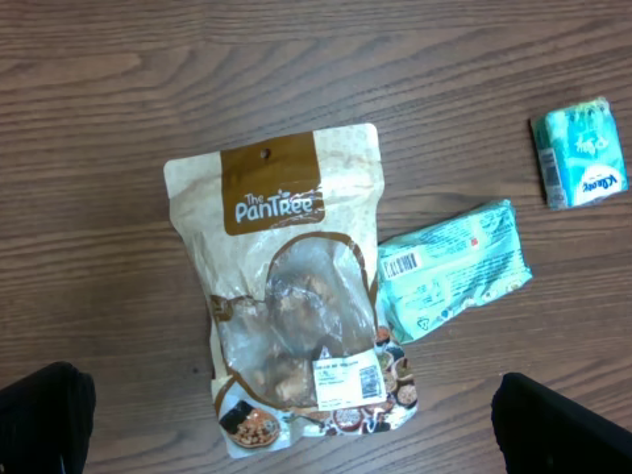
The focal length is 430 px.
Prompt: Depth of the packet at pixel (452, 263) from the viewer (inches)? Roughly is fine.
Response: 13in, roughly.

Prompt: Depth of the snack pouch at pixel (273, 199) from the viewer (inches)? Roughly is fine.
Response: 11in, roughly.

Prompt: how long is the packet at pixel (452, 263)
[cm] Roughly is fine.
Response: About 11cm, I think.

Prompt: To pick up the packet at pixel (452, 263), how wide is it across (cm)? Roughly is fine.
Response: Around 7cm across.

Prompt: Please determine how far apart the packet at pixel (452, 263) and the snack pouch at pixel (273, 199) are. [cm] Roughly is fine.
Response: I'd say 14cm.

